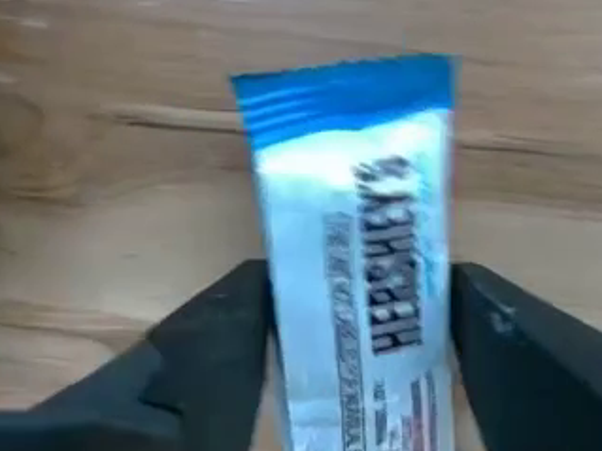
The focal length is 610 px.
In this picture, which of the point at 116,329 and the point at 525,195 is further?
the point at 116,329

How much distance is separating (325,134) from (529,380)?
0.042 meters

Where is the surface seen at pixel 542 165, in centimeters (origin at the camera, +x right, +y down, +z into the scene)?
(3.9, -1.0, 9.6)

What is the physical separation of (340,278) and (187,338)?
25 millimetres

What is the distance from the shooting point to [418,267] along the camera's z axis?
91 millimetres

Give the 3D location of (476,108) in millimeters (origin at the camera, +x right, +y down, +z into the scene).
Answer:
(28, -19, 96)

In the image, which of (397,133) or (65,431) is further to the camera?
(397,133)

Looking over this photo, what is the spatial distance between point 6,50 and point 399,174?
0.081 meters

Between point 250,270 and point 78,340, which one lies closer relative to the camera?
point 250,270

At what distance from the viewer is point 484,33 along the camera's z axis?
0.305 feet

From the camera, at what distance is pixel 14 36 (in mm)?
115

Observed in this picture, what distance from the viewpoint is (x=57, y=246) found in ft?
0.414

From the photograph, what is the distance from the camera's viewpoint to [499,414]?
0.089m

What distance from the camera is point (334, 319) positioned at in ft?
0.298

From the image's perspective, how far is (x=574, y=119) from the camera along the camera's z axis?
0.093m

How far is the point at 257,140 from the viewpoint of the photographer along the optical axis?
0.085 meters

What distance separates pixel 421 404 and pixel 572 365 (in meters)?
0.032

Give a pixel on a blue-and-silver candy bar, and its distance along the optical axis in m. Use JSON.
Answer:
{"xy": [367, 285], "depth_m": 0.090}
